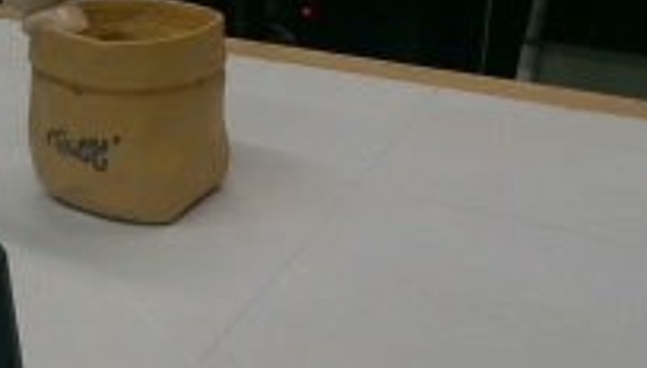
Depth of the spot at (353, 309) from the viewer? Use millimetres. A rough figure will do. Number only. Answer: 235
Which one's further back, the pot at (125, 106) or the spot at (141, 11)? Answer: spot at (141, 11)
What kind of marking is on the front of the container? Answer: Dark, curly lettering or scrollwork
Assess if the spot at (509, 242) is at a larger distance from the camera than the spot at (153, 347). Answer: Yes.
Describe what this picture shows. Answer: A tan, sack-shaped container with a folded rim stands on a pale surface with a wooden edge, with a dark area behind it.
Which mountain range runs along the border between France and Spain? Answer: The Pyrenees run along the border between France and Spain.
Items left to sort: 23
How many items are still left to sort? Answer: 23 items
